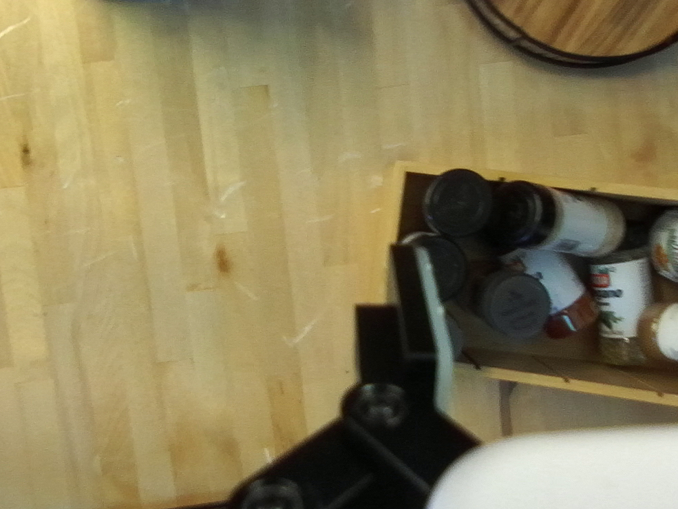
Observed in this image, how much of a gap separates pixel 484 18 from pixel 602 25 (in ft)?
0.297

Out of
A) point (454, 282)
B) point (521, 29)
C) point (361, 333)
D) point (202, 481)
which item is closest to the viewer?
point (361, 333)

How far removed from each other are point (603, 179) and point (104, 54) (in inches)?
16.28

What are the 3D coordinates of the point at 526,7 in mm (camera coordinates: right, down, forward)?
(144, -189, 557)

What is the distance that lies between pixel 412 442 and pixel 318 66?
50.4 cm

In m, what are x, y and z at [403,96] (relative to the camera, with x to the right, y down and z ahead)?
(0.052, -0.127, 0.582)

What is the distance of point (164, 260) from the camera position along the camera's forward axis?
1.905 ft

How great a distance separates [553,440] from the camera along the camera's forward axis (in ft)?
0.311

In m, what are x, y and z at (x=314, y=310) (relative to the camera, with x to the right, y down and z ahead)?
(-0.020, 0.046, 0.590)

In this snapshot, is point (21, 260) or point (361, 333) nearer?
point (361, 333)

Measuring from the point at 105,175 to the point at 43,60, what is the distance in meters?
0.101

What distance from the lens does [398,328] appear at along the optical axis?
0.132m

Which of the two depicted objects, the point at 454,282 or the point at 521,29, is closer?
the point at 454,282

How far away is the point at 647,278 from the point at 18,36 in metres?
0.524

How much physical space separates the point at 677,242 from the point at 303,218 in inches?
11.02

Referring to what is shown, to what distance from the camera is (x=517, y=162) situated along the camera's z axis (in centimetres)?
59.1

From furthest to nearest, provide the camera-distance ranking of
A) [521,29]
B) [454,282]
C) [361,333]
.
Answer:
1. [521,29]
2. [454,282]
3. [361,333]

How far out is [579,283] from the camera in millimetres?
562

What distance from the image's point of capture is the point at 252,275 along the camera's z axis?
58.5cm

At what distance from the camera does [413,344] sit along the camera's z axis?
0.126m

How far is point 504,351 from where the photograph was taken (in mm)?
585

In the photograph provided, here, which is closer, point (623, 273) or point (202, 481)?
point (623, 273)

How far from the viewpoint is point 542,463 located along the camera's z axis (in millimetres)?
89
